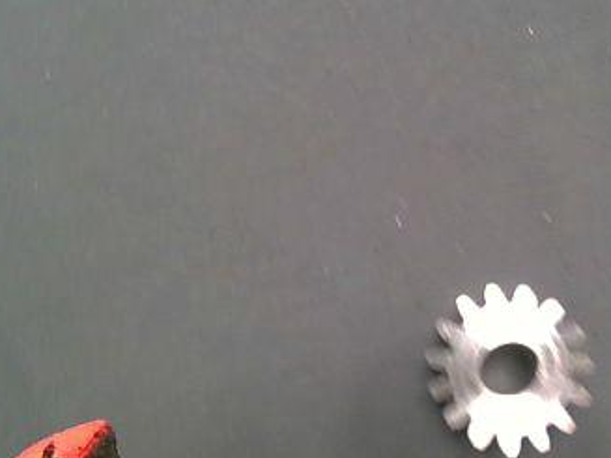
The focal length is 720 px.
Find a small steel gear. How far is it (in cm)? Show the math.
Position in the image: (509, 369)
Edges: (465, 428), (562, 307)
Size in pixels = sqrt((562 - 465)**2 + (428 - 307)**2) = 155 px
True size ~ 4.1 cm
Depth = focal length * true size / size in pixels = 720 * 4.1 / 155 = 19.0 cm
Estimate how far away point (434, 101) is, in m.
0.211
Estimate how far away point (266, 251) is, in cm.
20.7
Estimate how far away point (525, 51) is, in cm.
21.3
